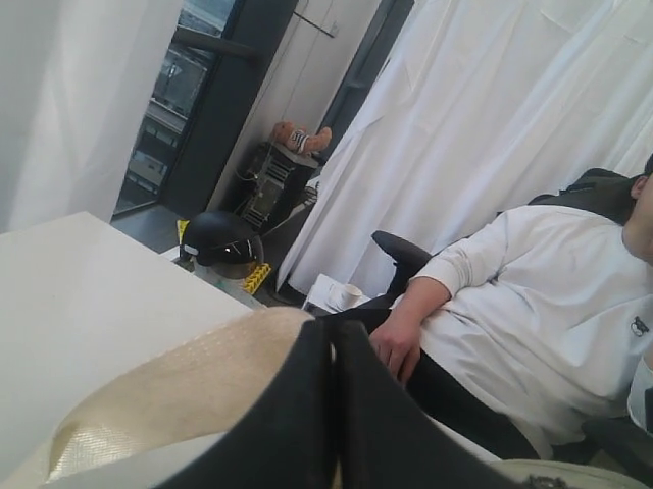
Would you say the point at (424, 416) is behind the point at (287, 266), depth-wise, from the camera's view? Write 1 for yes and 0 for no.
0

Where along the depth axis is the point at (423, 110), counting from the camera?
roughly 6.8 feet

Can you tell how far the point at (560, 277) is from the camera?
roughly 3.1 feet

If you measured from the camera, would the point at (464, 164) or the point at (309, 160) be closer?
the point at (464, 164)

Compute the depth of the point at (389, 116) in camera coordinates.
roughly 6.9 feet

